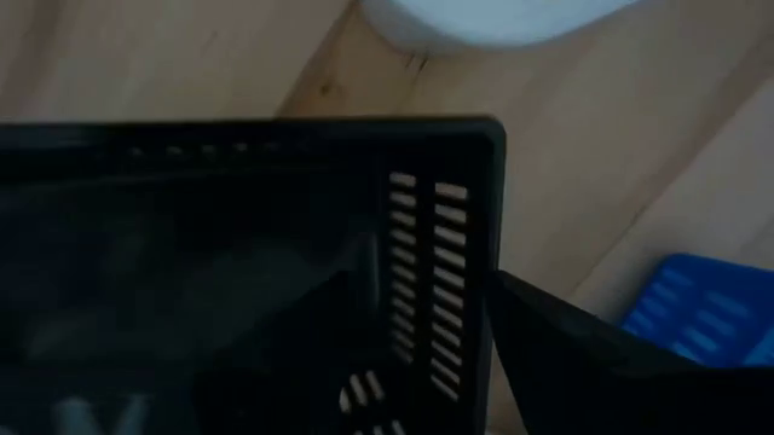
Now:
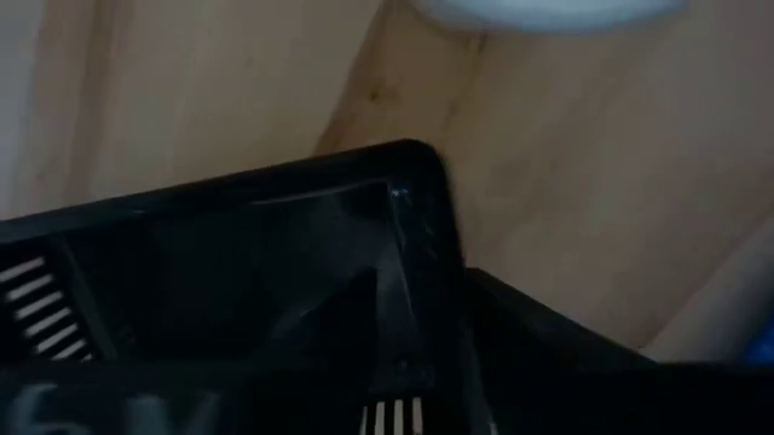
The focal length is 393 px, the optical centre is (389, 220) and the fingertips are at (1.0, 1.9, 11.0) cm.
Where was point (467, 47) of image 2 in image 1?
[408, 66]
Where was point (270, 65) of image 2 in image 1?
[235, 42]
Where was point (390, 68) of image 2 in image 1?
[342, 68]
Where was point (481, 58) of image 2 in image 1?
[421, 76]
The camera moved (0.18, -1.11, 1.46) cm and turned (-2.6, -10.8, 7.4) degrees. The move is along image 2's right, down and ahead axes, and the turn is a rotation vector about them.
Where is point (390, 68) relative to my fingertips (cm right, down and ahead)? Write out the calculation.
Same point in image 1: (342, 68)
Lens distortion: small
Corrected for the turn = (342, 68) rotated by (2.6, 10.8, -7.4) degrees = (395, 51)
Shift in y = 51 - 68 = -17 px
Pixels from centre = 51 - 220 = -169 px
Depth = (focal length · move down - pixels from centre · move ahead) / shift = (393 · (-1.11) - (-169) · 1.46) / (-17) = (-436.23 - (-246.74)) / (-17) = -189.49 / (-17) = 11.1 cm
Right of the camera = (x - centre x) · depth / focal length = (390 - 389) · 11.1 / 393 = 0.0 cm
Down from the camera = (y - centre y) · depth / focal length = (68 - 220) · 11.1 / 393 = -4.3 cm
From the fingertips = (right, down, depth) - fingertips = (0.0, -4.3, 11.1) - (1.0, 1.9, 11.0) = (-1.0, -6.2, 0.1) cm
If I closed now, would that point be between the fingertips? no
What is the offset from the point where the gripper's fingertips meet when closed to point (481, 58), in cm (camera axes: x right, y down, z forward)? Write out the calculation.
Same point in image 1: (421, 76)
Lens distortion: small
Corrected for the turn = (421, 76) rotated by (2.6, 10.8, -7.4) degrees = (477, 43)
Shift in y = 43 - 58 = -15 px
Pixels from centre = 43 - 220 = -177 px
Depth = (focal length · move down - pixels from centre · move ahead) / shift = (393 · (-1.11) - (-177) · 1.46) / (-15) = (-436.23 - (-258.42)) / (-15) = -177.81 / (-15) = 11.9 cm
Right of the camera = (x - centre x) · depth / focal length = (481 - 389) · 11.9 / 393 = 2.8 cm
Down from the camera = (y - centre y) · depth / focal length = (58 - 220) · 11.9 / 393 = -4.9 cm
From the fingertips = (right, down, depth) - fingertips = (2.8, -4.9, 11.9) - (1.0, 1.9, 11.0) = (1.8, -6.8, 0.9) cm
If I closed now, would that point be between the fingertips? no
